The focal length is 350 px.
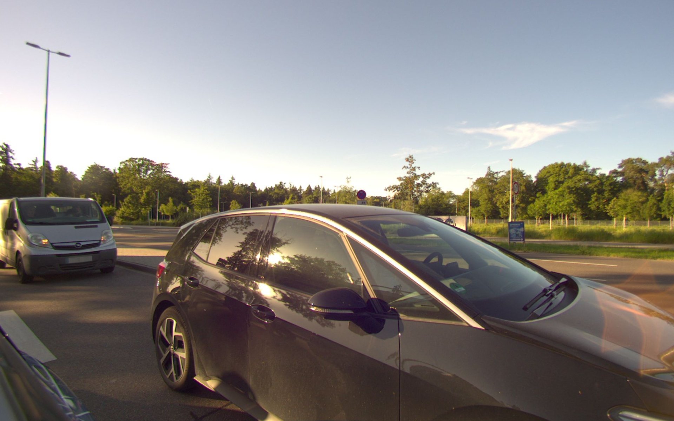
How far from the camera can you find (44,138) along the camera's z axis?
2312cm

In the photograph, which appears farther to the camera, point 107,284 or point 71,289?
point 107,284

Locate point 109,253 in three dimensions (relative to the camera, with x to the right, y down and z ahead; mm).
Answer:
(-5491, 1063, 8645)

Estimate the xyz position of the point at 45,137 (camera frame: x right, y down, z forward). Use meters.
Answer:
(-18.89, -4.64, 23.12)

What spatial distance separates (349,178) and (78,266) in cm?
4904

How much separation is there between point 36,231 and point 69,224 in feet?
2.47

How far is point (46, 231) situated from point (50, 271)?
0.94 metres

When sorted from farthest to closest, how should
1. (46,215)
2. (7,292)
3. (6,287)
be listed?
(46,215) > (6,287) > (7,292)

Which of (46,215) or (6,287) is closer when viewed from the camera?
(6,287)

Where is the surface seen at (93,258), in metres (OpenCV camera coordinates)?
(-5.64, 1.12, 8.29)

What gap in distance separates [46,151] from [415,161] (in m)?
26.2

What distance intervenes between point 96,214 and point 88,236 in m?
1.10

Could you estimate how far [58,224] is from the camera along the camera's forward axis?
27.6 feet

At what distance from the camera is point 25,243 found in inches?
301

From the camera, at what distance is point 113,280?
26.3ft

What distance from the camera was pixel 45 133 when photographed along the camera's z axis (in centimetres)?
2317

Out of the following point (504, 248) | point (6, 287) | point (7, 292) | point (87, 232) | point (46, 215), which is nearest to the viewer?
point (504, 248)

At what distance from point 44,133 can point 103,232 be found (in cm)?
2020

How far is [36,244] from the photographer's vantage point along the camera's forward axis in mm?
7698

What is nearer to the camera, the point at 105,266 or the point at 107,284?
the point at 107,284

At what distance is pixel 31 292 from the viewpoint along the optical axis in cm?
697

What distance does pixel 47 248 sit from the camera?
7.76m

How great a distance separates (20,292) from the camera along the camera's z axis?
693cm
